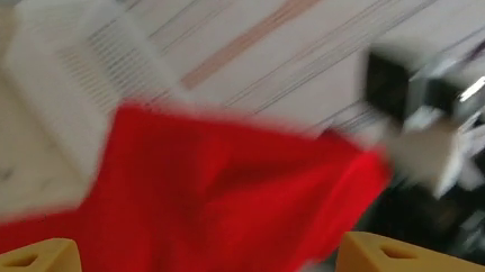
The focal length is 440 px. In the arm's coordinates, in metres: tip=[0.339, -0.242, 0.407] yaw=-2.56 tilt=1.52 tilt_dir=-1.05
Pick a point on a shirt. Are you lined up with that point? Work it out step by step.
Shirt: at (217, 210)
Spot straight below the gripper: below the picture
Gap right in the picture ~ 0.054 m
Gap up in the picture ~ 0.078 m
Picture right, in the arm's axes = (cos(yaw), sin(yaw)) = (cos(-2.56), sin(-2.56)) = (-0.836, -0.549)
Picture up, in the arm's axes = (-sin(yaw), cos(yaw)) = (0.549, -0.836)
Move = gap right * picture right + gap up * picture up = 0.054 * (-0.836, -0.549) + 0.078 * (0.549, -0.836) = (-0.002, -0.095) m
Target = tip + move = (0.339, -0.242) + (-0.002, -0.095) = (0.337, -0.337) m
Length of the move = sqrt((-0.002)**2 + (-0.095)**2) = 0.095 m
Lined up (within 0.02 m)? 0.095 >= 0.02, so no
